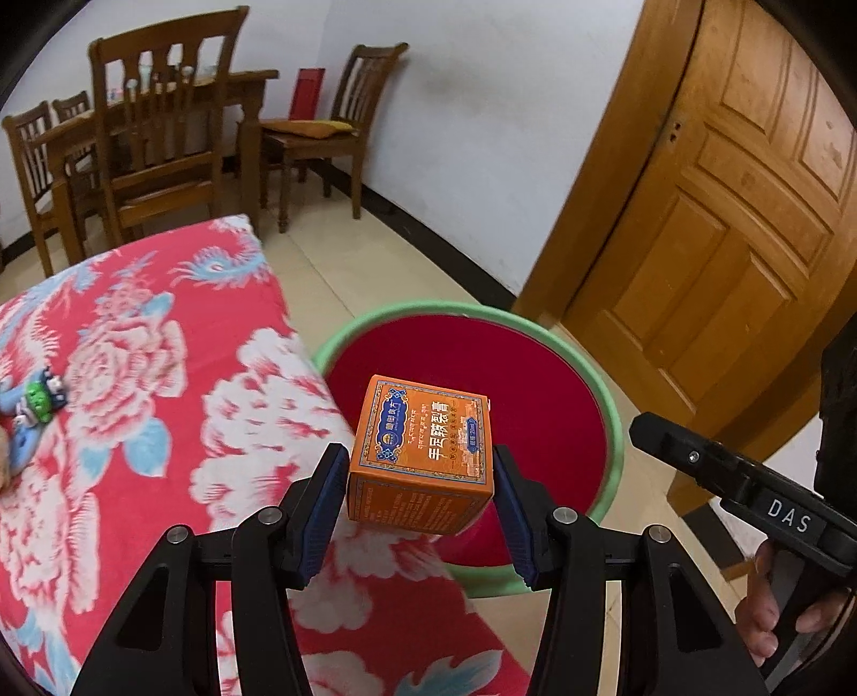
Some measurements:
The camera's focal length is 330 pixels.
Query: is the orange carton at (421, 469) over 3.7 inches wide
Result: No.
